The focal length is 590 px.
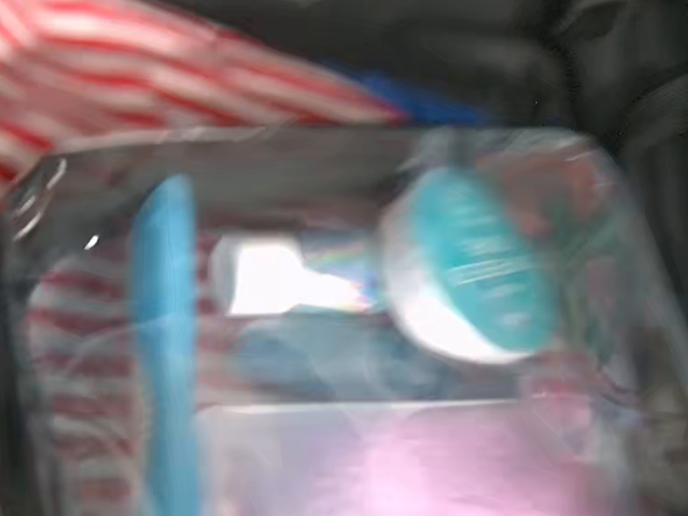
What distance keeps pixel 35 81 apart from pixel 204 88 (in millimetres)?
50

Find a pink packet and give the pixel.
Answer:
[414,496]

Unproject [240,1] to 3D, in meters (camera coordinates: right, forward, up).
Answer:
(-0.041, 0.245, 0.093)

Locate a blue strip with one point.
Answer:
(168, 432)

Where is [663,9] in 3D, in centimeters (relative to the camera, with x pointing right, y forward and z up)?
(13.8, 26.8, 9.8)

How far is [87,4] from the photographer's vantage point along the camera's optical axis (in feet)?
0.625

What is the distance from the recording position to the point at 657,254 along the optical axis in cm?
26.0

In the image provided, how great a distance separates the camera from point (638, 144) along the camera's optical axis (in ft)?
0.867

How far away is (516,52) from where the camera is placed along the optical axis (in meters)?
0.286

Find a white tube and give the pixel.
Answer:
(278, 276)

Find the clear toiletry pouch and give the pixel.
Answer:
(342, 386)

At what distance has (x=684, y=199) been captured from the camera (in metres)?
0.259

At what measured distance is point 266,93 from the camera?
210mm

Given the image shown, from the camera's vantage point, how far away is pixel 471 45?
286 mm

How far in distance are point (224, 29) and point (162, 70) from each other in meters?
0.050

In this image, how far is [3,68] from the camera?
172mm

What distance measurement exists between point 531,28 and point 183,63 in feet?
0.552
